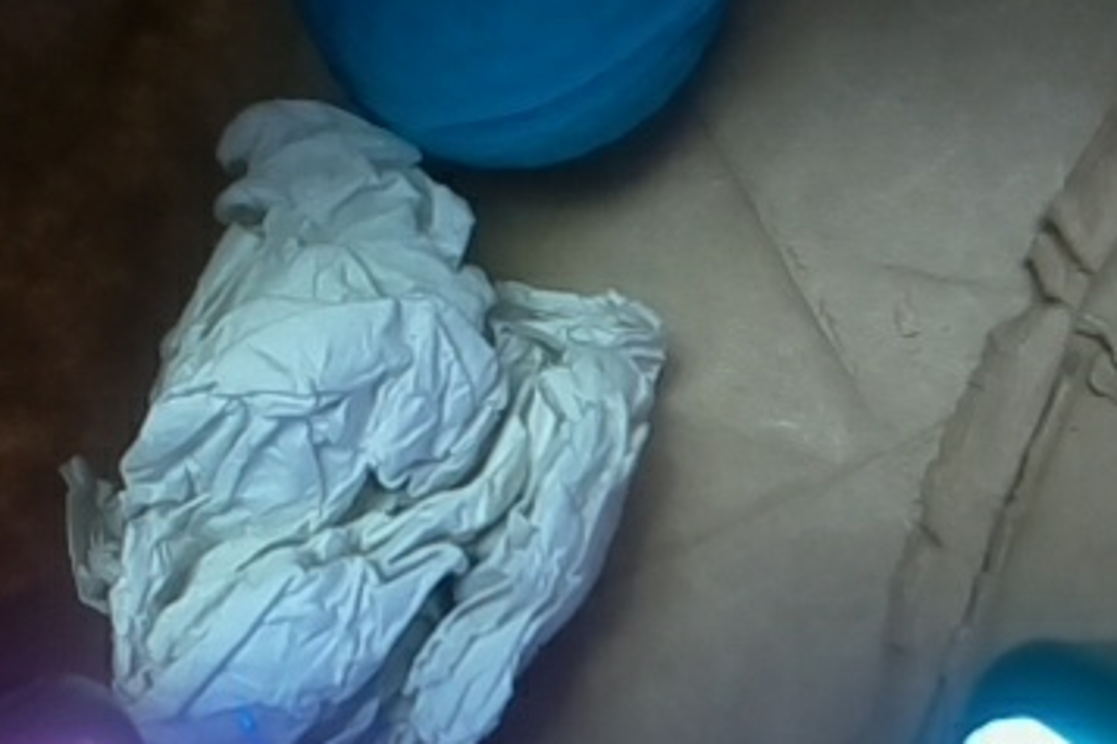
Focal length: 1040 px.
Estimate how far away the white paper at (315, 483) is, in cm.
8.6
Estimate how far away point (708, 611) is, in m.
0.107
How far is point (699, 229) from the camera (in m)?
0.107
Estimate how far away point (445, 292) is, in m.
0.085
